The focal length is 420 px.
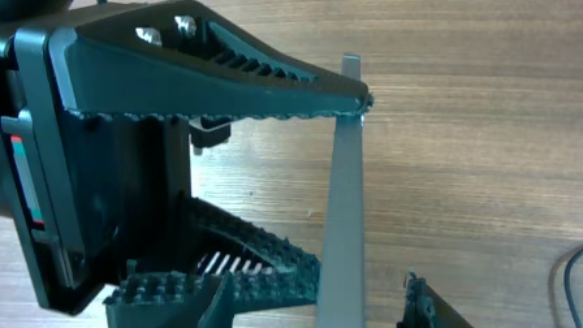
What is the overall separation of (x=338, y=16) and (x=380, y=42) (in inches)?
2.23

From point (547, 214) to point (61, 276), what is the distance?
363mm

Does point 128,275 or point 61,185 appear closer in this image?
point 61,185

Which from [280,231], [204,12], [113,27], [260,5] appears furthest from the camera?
[260,5]

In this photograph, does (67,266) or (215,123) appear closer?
(67,266)

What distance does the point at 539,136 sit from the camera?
374 mm

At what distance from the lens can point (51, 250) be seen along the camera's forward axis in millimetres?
147

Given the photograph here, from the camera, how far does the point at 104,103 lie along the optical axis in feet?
0.372

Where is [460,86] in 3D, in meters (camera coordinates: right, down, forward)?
(0.166, -0.076, 0.402)

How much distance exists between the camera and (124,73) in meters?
0.110

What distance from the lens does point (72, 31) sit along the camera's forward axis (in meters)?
0.105

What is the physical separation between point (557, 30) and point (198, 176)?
0.388 meters

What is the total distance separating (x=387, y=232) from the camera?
1.232 feet

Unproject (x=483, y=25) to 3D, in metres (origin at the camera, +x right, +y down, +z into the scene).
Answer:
(0.198, -0.143, 0.416)

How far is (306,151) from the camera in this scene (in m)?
0.412

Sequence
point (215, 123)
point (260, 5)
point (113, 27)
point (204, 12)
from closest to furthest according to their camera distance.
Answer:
point (113, 27), point (204, 12), point (215, 123), point (260, 5)

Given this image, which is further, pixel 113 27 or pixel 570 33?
pixel 570 33

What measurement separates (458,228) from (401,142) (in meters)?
0.094

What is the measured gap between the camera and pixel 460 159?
0.382m

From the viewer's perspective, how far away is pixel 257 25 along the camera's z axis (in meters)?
0.466

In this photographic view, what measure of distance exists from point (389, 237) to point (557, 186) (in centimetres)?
15.5

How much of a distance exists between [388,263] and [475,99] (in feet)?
0.585

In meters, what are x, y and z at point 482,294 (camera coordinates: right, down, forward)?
(0.159, 0.109, 0.347)
